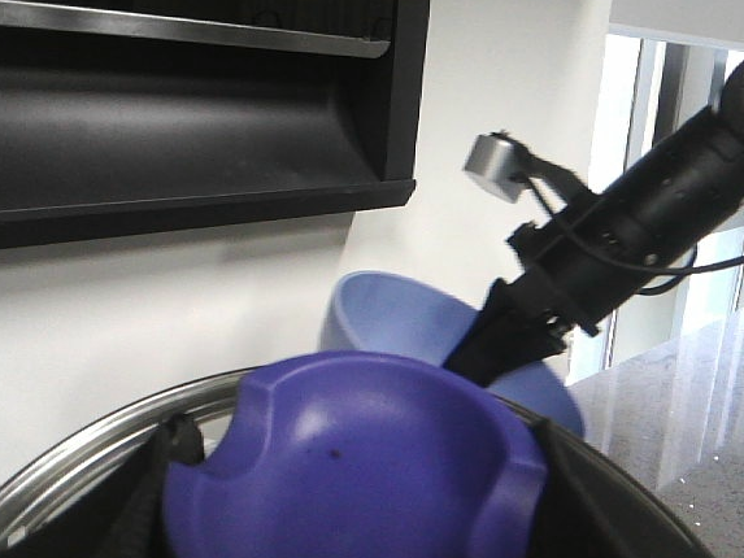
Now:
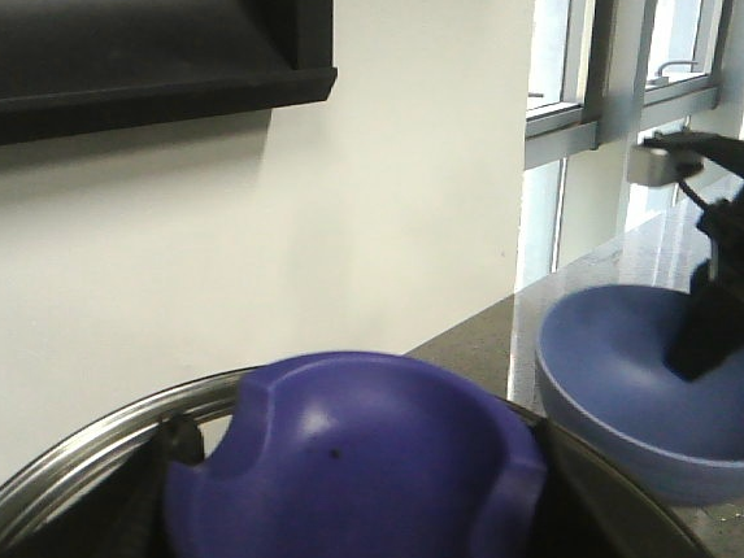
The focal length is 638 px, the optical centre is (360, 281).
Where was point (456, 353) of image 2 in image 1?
hidden
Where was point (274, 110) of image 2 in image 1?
[357, 213]
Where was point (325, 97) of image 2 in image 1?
[404, 203]
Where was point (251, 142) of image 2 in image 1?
[334, 236]
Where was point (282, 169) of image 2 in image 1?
[360, 260]
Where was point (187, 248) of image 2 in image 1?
[274, 323]
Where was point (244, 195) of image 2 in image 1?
[326, 280]
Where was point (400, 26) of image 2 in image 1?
[472, 143]
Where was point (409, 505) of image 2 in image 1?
moved
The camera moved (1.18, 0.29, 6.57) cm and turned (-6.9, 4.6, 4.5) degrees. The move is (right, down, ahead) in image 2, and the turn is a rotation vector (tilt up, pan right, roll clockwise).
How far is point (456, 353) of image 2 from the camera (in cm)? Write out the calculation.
Match in image 1: hidden, so can't triangulate
Depth by eye ≈ 71.5 cm
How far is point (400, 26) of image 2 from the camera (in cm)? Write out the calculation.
Match in image 1: (472, 143)
Lens distortion: small
Without the rotation = (472, 143) rotated by (6.9, -4.6, -4.5) degrees = (408, 55)
Parallax in y = 55 - 26 = 29 px
Pixels from centre = 55 - 281 = -226 px
Depth = (focal length * move down - pixels from centre * move ahead) / parallax = (638 * 0.29 - (-226) * 6.57) / 29 = (185.02 - (-1484.82)) / 29 = 1669.84 / 29 = 57.6 cm
